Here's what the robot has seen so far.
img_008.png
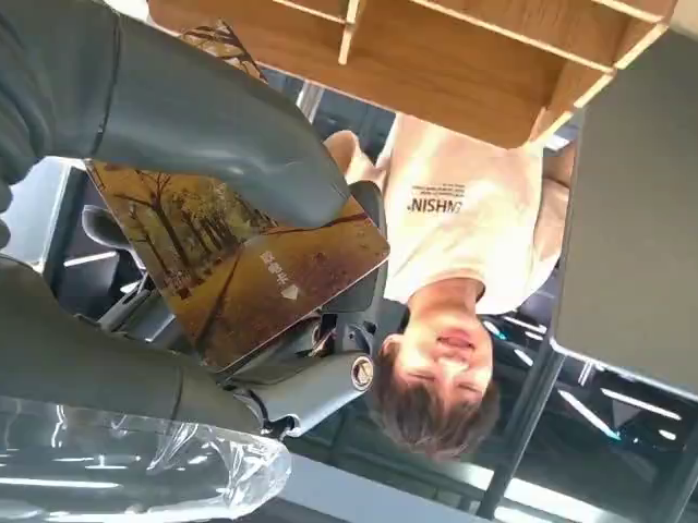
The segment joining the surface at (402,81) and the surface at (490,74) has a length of 4.3 centimeters.
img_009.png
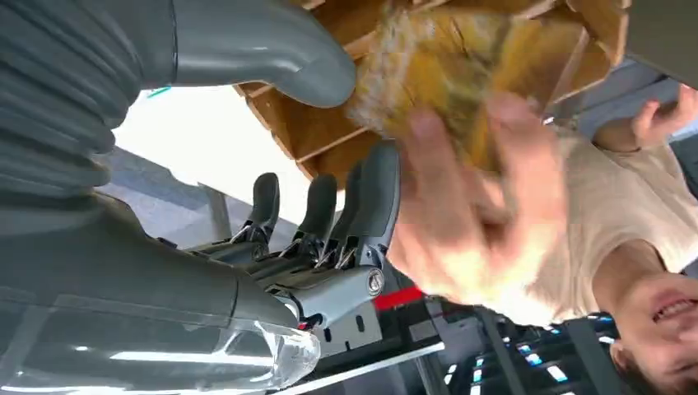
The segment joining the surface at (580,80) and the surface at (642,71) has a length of 41.6 centimeters.
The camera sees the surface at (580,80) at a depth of 21.5 centimeters.
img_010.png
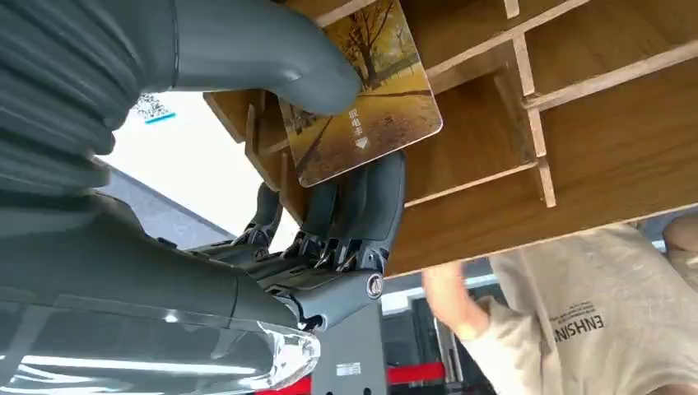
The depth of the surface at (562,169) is 16.2 centimeters.
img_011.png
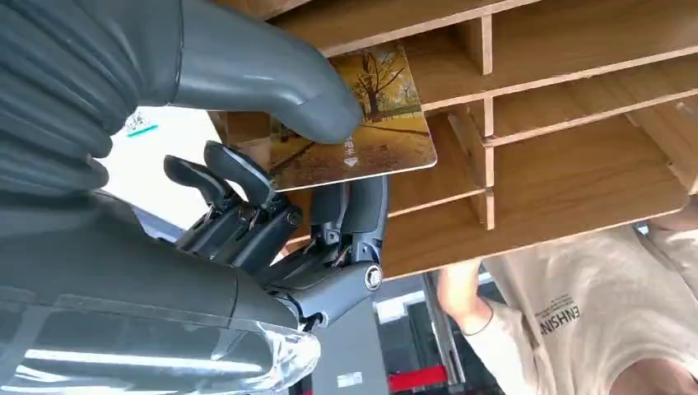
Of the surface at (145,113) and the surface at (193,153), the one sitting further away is the surface at (193,153).
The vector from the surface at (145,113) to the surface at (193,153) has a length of 4.7 centimeters.
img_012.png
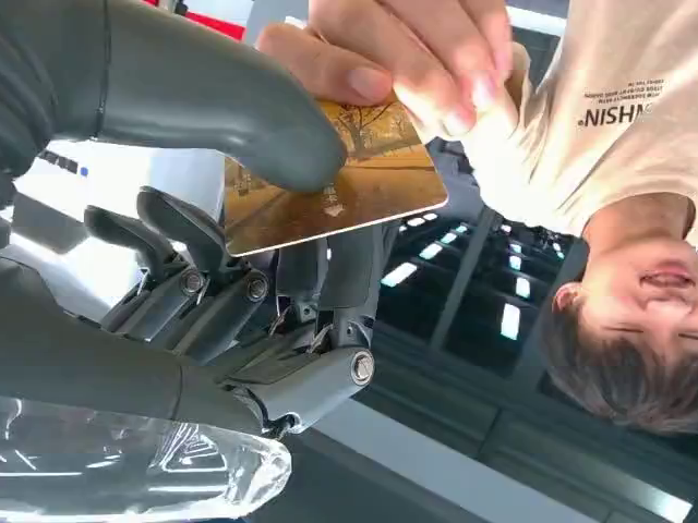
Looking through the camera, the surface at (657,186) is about 50.5 centimeters away.
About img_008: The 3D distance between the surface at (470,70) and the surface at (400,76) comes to 3.5 centimeters.
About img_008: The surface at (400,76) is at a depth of 23.5 centimeters.
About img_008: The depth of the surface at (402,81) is 23.6 centimeters.
